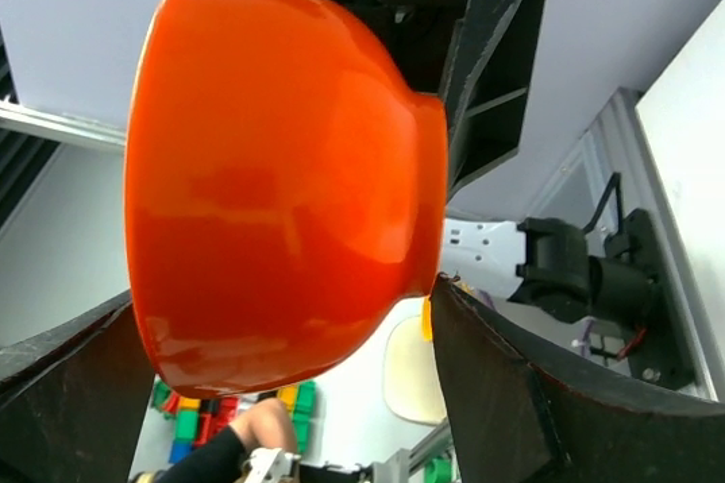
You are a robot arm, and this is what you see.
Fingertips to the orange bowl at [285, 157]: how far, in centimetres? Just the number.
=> 6.1
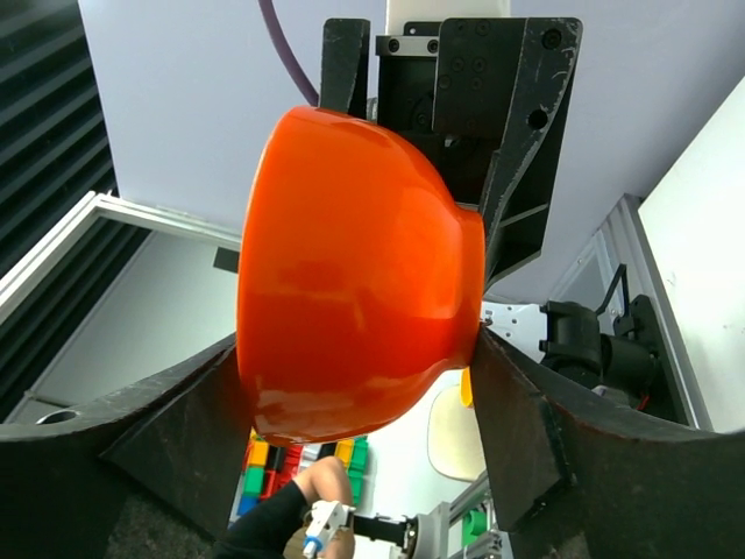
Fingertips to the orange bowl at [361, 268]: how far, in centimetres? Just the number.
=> 4.7
